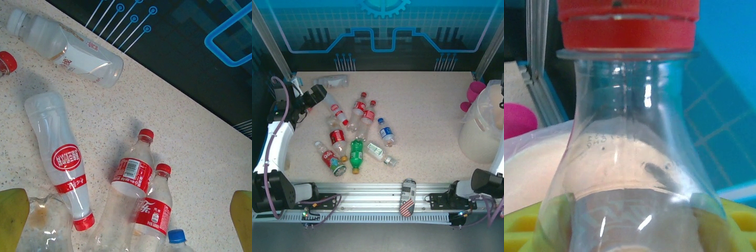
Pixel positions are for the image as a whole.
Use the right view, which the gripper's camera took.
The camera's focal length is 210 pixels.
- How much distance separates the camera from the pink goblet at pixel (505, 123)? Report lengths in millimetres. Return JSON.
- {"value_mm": 342}
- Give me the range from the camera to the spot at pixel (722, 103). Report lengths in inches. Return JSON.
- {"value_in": 7.7}
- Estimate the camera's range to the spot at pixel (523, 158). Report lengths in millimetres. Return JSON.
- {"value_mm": 186}
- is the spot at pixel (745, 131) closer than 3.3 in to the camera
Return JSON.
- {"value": false}
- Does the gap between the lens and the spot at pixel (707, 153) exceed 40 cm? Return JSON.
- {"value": false}
